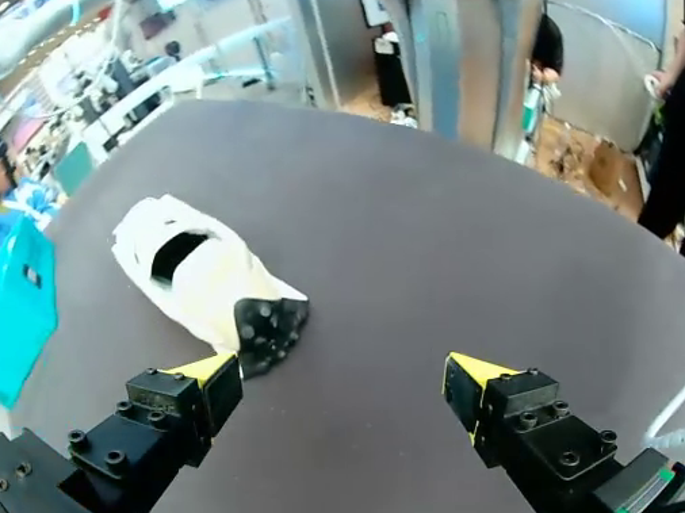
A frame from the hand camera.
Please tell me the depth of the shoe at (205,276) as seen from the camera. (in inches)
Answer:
The camera is 6 inches from the shoe at (205,276).
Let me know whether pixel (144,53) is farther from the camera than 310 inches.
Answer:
No
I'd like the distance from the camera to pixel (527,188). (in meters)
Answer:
I'd say 0.29 meters.
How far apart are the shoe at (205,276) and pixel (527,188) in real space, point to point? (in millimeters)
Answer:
Roughly 353 millimeters.
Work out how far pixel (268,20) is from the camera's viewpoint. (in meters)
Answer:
Its depth is about 2.56 meters.
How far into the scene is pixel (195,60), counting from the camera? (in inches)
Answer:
The depth is 62 inches.
